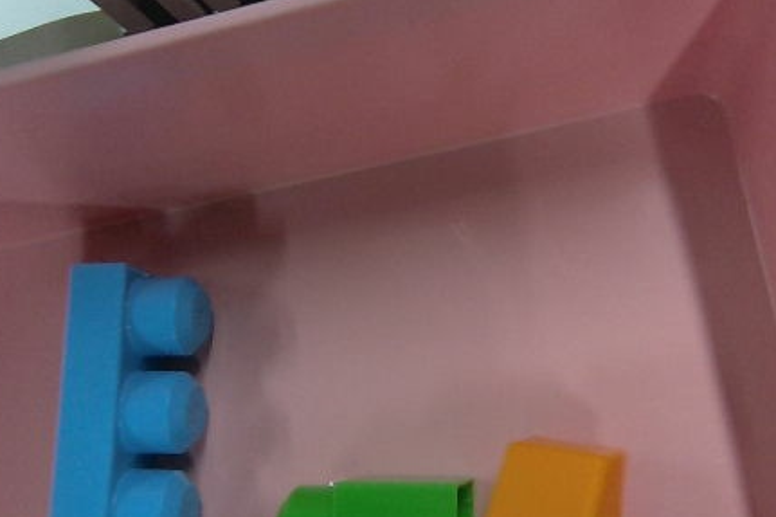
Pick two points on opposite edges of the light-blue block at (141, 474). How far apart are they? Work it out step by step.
Physical size ≈ 4.0 cm
Edges: (57, 467), (188, 479)
Size in pixels = sqrt((188 - 57)^2 + (479 - 467)^2) = 132 px
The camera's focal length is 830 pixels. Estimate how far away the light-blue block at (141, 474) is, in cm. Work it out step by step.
Depth = focal length * physical size / size in pixels = 830 * 4.0 / 132 = 25.2 cm
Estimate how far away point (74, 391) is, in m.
0.268
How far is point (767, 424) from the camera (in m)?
0.264
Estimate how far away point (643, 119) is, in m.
0.287
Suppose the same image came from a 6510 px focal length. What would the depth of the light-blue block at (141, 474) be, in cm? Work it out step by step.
Depth = focal length * physical size / size in pixels = 6510 * 4.0 / 132 = 197.3 cm
